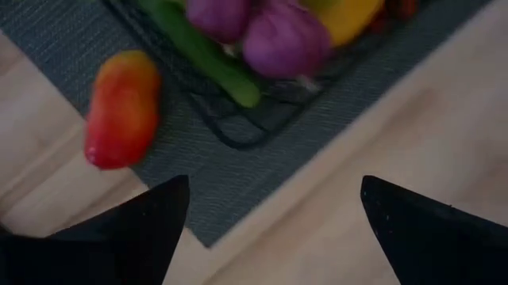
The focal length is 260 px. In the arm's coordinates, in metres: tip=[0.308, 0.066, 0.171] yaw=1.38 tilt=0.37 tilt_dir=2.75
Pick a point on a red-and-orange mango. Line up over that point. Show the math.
Red-and-orange mango: pixel (120, 110)
Going straight down, the gripper lands at: (253, 163)
Gap right in the image ≈ -0.125 m
Gap up in the image ≈ 0.053 m
Image right, in the arm's axes = (cos(yaw), sin(yaw)) = (cos(1.38), sin(1.38)) = (0.190, 0.982)
Image up, in the arm's axes = (-sin(yaw), cos(yaw)) = (-0.982, 0.190)
Move = gap right × image right + gap up × image up = -0.125 × (0.190, 0.982) + 0.053 × (-0.982, 0.190) = (-0.076, -0.113) m
Target = tip + move = (0.308, 0.066) + (-0.076, -0.113) = (0.232, -0.047) m
Length of the move = √((-0.076)² + (-0.113)²) = 0.136 m
Lined up to begin with (within 0.02 m)? 0.136 ≥ 0.02, so no
